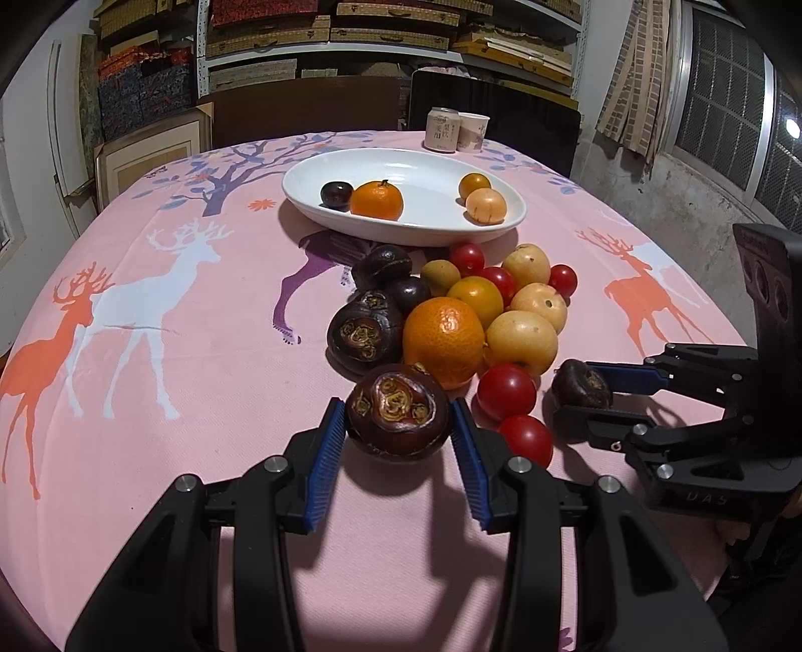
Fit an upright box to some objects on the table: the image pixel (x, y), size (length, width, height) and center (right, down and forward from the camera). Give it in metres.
- red cherry tomato: [506, 390], [0.027, 0.025, 0.025], [0.051, 0.036, 0.148] m

